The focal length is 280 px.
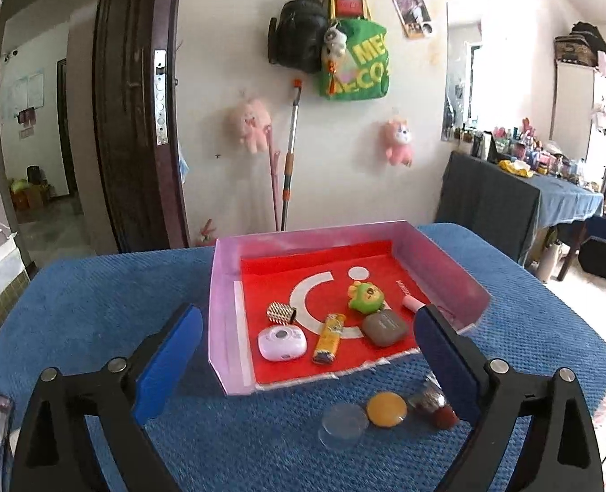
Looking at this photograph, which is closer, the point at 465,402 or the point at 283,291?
the point at 465,402

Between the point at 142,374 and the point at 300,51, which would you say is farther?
the point at 300,51

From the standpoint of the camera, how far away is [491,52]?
1.13m

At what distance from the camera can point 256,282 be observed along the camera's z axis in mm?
406

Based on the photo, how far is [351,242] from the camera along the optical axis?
17.48 inches

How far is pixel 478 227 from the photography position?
1.27 metres

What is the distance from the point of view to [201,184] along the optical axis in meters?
1.26

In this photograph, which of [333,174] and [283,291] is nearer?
[283,291]

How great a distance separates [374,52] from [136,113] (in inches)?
37.82

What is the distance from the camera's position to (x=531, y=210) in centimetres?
90.3

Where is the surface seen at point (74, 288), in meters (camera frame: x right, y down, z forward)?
(-0.399, 0.081, 0.357)

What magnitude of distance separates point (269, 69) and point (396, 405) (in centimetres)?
127.4

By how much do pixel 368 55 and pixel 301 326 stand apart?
111.8 centimetres

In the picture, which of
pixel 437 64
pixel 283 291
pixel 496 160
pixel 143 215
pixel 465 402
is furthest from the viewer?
pixel 496 160

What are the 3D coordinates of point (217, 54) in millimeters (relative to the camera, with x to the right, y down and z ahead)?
(-384, -840, 971)

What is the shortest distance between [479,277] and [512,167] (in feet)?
3.49

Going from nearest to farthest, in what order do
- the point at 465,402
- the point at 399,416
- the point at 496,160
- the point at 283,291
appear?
the point at 465,402
the point at 399,416
the point at 283,291
the point at 496,160

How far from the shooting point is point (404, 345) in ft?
0.99

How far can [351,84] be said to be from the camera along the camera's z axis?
1.02 meters

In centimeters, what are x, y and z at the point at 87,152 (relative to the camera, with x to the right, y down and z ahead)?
(-106.6, -44.1, 99.5)

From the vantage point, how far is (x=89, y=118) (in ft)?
2.99

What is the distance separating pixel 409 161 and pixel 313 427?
4.455 ft

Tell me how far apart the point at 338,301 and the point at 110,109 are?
976 millimetres
